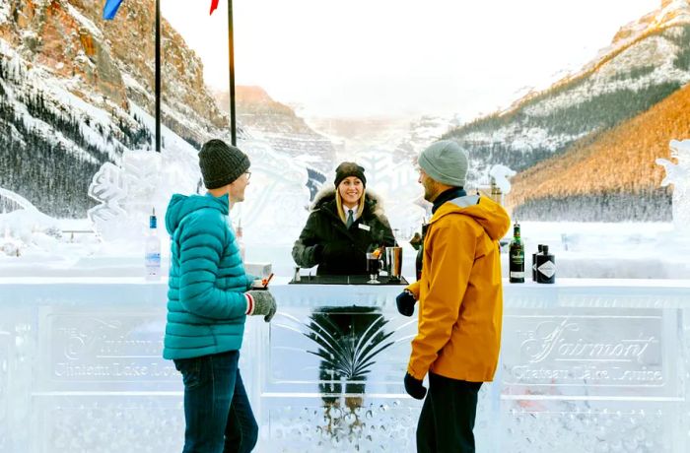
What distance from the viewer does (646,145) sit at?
326 centimetres

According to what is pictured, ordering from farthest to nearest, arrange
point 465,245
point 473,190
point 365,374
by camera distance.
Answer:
point 473,190 → point 365,374 → point 465,245

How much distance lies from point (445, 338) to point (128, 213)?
7.44ft

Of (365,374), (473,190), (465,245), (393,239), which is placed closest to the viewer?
(465,245)

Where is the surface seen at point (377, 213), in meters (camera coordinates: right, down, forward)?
(0.16, -0.07, 2.70)

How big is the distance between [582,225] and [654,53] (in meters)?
1.18

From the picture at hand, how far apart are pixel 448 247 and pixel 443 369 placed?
343 millimetres

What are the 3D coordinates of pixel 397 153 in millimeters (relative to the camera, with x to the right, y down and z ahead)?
(345, -481, 3428)

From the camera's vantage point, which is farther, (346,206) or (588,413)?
(346,206)

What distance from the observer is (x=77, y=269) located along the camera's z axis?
3.12 m

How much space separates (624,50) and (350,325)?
2.62 meters

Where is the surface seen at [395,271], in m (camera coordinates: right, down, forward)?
(0.22, 0.19, 2.23)

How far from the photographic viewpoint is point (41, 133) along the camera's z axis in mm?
3268

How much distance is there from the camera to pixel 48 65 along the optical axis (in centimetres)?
328

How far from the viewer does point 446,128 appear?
340 centimetres

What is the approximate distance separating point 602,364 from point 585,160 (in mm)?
1610

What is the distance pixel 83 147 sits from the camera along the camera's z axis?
330 centimetres

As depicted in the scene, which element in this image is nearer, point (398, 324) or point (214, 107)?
point (398, 324)

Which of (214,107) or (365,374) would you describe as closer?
(365,374)

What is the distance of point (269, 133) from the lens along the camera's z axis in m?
3.41

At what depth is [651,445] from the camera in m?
2.13

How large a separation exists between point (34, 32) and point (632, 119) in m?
3.77

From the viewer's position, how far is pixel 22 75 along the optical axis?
323 centimetres
